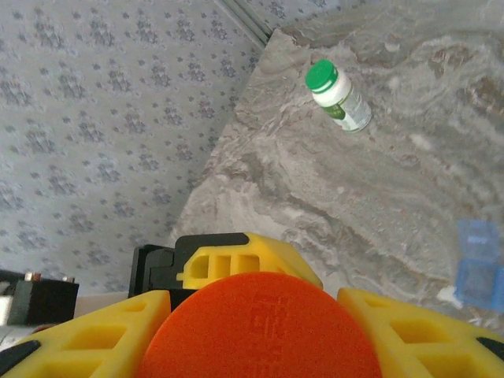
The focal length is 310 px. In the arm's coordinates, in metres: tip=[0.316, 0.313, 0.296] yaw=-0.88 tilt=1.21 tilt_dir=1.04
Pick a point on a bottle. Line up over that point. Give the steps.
Bottle: pixel (333, 90)
Spot straight below the gripper: (475, 370)
Gap right in the image: about -0.020 m
Gap up in the image: about 0.296 m
Image right, in the arm's axes = (cos(yaw), sin(yaw)) = (cos(-0.88), sin(-0.88)) = (0.637, -0.771)
Image up, in the arm's axes = (-sin(yaw), cos(yaw)) = (0.771, 0.637)
Move = gap right * image right + gap up * image up = -0.020 * (0.637, -0.771) + 0.296 * (0.771, 0.637) = (0.215, 0.204) m
Target = tip + move = (0.316, 0.313) + (0.215, 0.204) = (0.531, 0.517) m
Length of the move = sqrt(0.215^2 + 0.204^2) = 0.296 m
Already lined up (within 0.02 m)? 0.296 >= 0.02, so no
